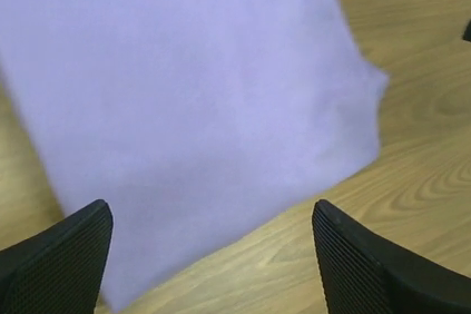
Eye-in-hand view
* **fingertip-to-large lavender-purple soft cloth t-shirt located at (x=186, y=78) distance:** 7 in
